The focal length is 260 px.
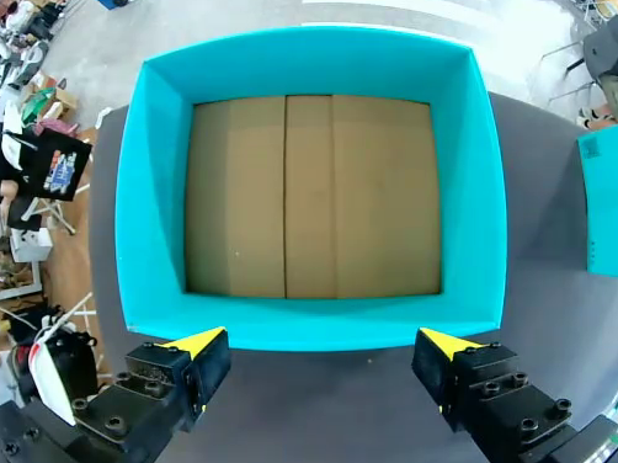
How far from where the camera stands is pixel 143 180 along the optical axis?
245 millimetres

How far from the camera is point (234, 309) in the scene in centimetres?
28.3

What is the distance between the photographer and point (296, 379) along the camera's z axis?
0.338 m

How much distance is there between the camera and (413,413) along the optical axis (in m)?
0.329

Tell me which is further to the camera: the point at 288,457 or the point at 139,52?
the point at 139,52

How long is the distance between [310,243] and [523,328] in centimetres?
40.7

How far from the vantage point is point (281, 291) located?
33.3 cm

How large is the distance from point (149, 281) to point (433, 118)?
1.402 feet

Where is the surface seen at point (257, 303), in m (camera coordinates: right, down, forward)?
(-0.064, 0.089, 0.310)

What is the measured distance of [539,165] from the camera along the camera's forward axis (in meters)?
0.320

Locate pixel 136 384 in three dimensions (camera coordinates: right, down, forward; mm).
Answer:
(-54, 46, 56)

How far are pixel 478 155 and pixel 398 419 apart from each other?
0.407 meters

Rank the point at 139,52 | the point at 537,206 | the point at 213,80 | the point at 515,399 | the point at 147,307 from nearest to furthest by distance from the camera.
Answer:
the point at 515,399 < the point at 147,307 < the point at 213,80 < the point at 537,206 < the point at 139,52

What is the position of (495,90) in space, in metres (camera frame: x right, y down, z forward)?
(0.328, -0.255, 0.325)

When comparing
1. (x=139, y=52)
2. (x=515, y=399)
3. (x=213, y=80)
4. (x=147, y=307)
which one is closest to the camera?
(x=515, y=399)

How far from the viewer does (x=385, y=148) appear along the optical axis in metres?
0.329

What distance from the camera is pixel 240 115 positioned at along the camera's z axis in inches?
13.25

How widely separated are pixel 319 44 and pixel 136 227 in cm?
27.2

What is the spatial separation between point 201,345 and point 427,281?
1.036 feet

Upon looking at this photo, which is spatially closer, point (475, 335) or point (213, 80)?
point (213, 80)

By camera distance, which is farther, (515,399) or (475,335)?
(475,335)

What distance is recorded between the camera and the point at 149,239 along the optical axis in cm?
25.9

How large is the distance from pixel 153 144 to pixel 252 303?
9.08 inches
